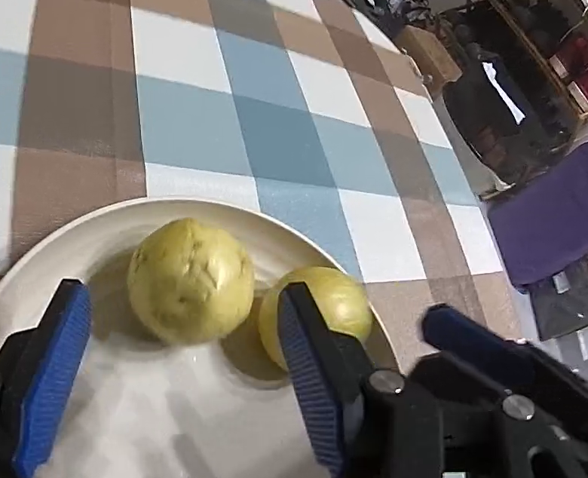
### Need depth of point x=272, y=285 from the camera.
A) 463 mm
B) 317 mm
C) 217 mm
D) 676 mm
C) 217 mm

### Quick one: depth of point x=338, y=285?
A) 193 mm
B) 419 mm
A) 193 mm

### Is point x=252, y=240 further back in the scene than point x=277, y=157?
A) No
B) Yes
A) No

### Depth of point x=105, y=344 from the viewer?
A) 166 mm
B) 235 mm
A) 166 mm

### how much behind point x=340, y=388 is point x=7, y=87
A) 172 mm
B) 97 mm
C) 54 mm
B) 97 mm

### Estimate, in the real 3D scene, the distance from point x=252, y=240 to point x=338, y=285.
A) 26 mm
B) 47 mm
B) 47 mm

### Measure how far point x=340, y=388 and point x=277, y=157 are from each other.
A) 42 mm
B) 206 mm
C) 72 mm
D) 121 mm
B) 206 mm

